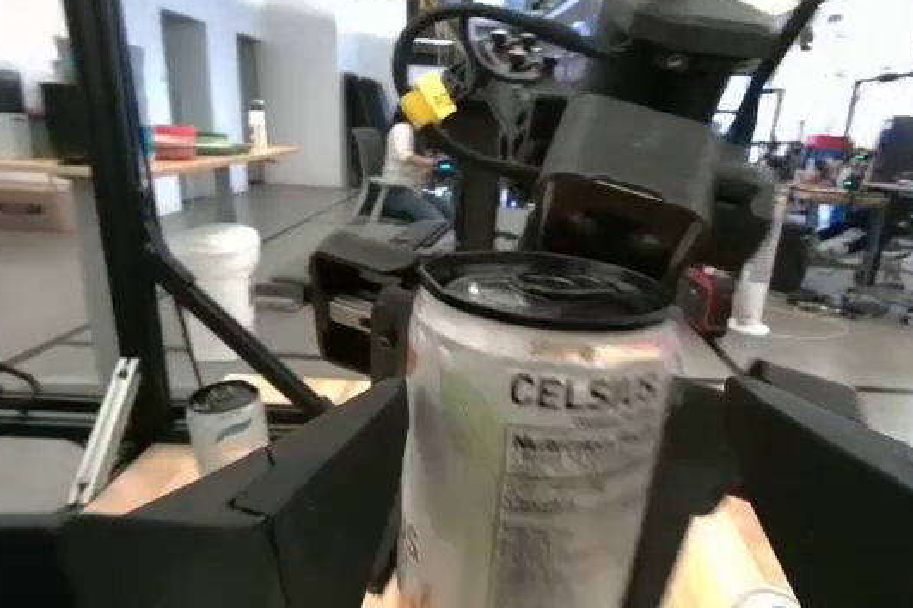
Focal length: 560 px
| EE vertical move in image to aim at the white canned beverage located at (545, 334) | up |
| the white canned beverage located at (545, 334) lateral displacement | left by 0.6 centimetres |
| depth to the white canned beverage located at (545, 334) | 10.2 centimetres |
